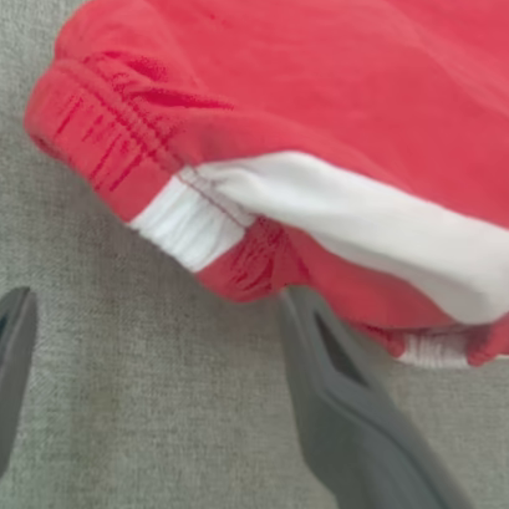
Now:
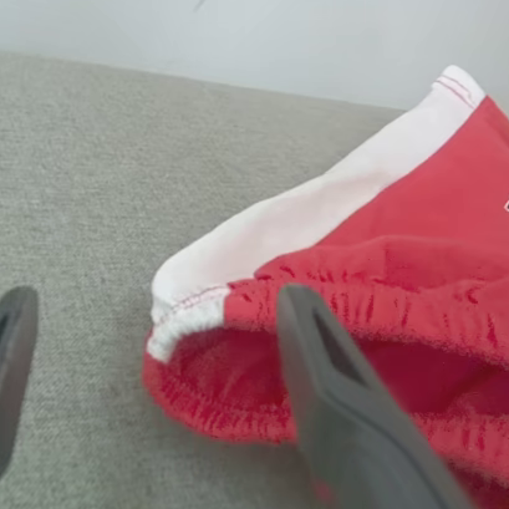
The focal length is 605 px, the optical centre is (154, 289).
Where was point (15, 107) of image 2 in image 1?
out of view
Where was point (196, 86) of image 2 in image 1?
out of view
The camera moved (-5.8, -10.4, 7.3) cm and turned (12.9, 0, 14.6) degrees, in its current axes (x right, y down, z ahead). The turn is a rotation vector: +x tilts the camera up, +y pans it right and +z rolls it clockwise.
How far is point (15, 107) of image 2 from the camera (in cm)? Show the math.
Same point in image 1: out of view, so can't triangulate
Estimated depth ≈ 25.4 cm
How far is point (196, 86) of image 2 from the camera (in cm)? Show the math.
Same point in image 1: out of view, so can't triangulate
Estimated depth ≈ 34.2 cm
